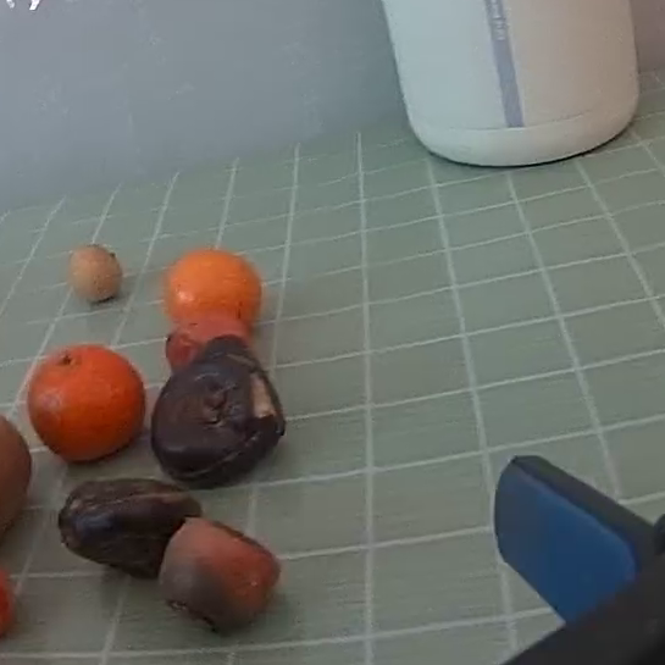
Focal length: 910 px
Q1. Is the brown round fruit near [221, 574] the wrong answer to 'which is more to the left in this image, the brown round fruit near [221, 574] or the orange-red fruit near [86, 392]?'
A1. Yes.

Q2. Going by the picture, should the brown round fruit near [221, 574] be shifted right or left to make it more off-centre?
A2. Left.

Q3. A scanner reads this picture one horizontal line at a time, beginning with the bottom line. Which of the brown round fruit near [221, 574] or the orange-red fruit near [86, 392] does it reach first?
A3. The brown round fruit.

